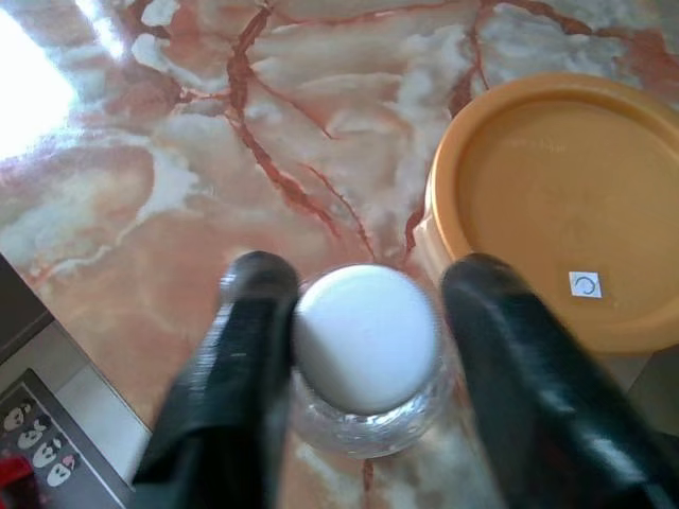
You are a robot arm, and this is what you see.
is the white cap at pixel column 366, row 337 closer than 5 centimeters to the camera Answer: Nope.
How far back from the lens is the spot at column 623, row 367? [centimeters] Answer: 20.7 centimeters.
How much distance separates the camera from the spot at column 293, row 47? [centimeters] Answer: 28.6 centimeters.
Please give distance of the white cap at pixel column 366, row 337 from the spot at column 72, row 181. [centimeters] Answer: 24.4 centimeters.
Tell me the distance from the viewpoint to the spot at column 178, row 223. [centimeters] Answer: 23.8 centimeters.
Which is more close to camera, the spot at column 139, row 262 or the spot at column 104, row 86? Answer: The spot at column 139, row 262.
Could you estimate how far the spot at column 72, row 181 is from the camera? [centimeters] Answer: 24.9 centimeters.
